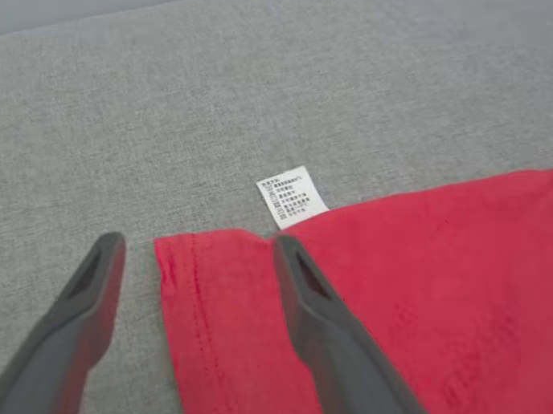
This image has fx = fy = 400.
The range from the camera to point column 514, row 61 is 260 millimetres.
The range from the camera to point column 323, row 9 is 267 millimetres.
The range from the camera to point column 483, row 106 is 237 millimetres.
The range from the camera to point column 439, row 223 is 196 millimetres.
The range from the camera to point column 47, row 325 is 68 millimetres.
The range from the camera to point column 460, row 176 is 212 millimetres.
